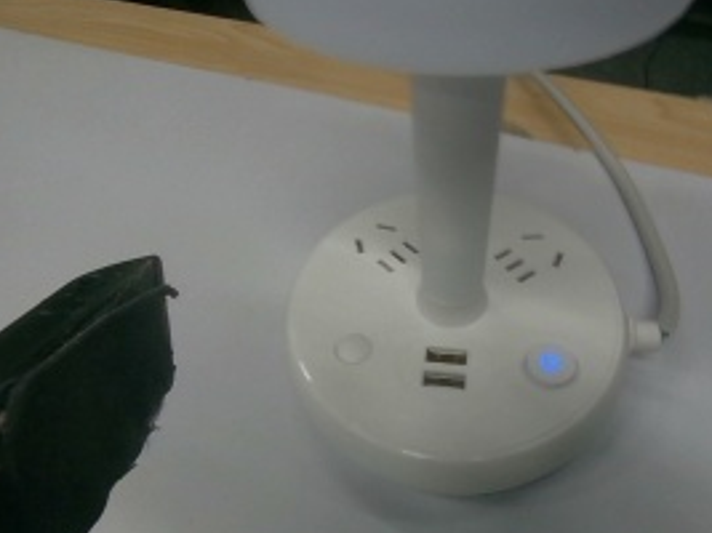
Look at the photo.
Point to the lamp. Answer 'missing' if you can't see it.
(x=462, y=369)
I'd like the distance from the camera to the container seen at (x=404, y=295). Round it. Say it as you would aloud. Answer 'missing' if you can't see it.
missing
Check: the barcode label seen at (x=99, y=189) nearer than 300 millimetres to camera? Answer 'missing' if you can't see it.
missing
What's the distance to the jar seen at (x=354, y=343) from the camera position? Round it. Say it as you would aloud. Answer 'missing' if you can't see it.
missing
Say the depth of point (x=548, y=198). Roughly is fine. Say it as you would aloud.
Two hundred seventy-four millimetres
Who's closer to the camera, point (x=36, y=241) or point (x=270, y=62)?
Point (x=36, y=241)
